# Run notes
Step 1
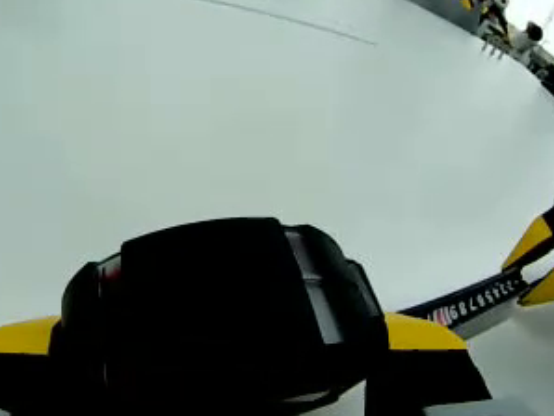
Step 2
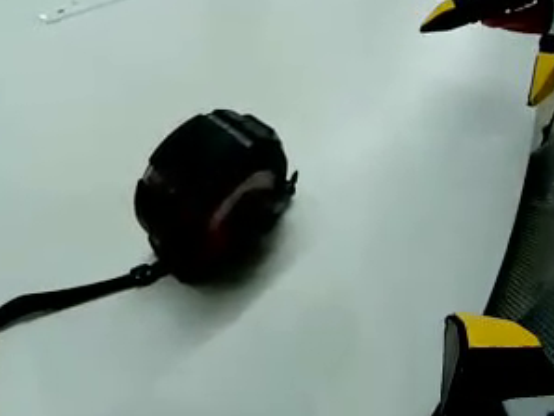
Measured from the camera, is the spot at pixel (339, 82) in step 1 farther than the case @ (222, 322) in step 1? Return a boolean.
true
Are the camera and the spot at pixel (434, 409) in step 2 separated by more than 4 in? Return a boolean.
true
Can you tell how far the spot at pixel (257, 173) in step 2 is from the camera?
~7.6 in
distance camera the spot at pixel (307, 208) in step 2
~11.1 in
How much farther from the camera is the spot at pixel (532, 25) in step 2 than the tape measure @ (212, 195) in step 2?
~4.8 in
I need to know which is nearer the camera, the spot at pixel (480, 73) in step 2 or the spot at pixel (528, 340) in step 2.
the spot at pixel (528, 340) in step 2
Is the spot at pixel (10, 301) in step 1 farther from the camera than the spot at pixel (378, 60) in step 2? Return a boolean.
false
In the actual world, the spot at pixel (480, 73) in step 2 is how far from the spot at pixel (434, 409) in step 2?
~18.0 in
